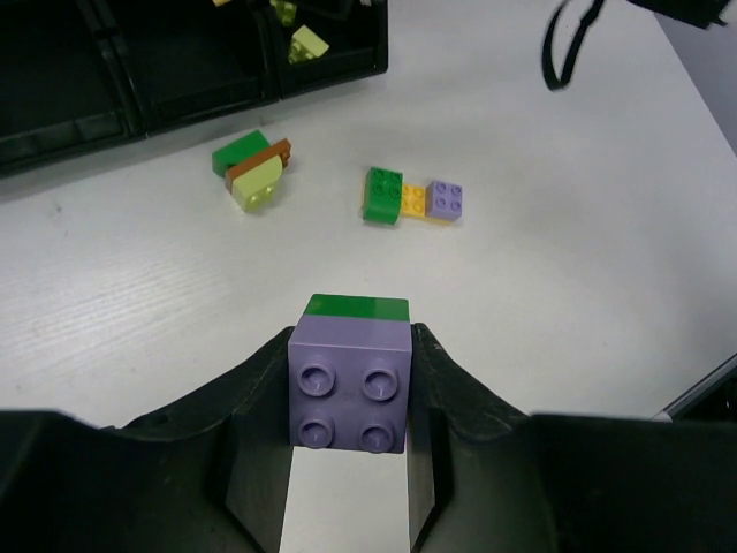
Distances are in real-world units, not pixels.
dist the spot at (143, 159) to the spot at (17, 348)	18 cm
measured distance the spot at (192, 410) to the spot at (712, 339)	64 cm
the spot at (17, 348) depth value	33 cm
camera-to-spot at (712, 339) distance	53 cm
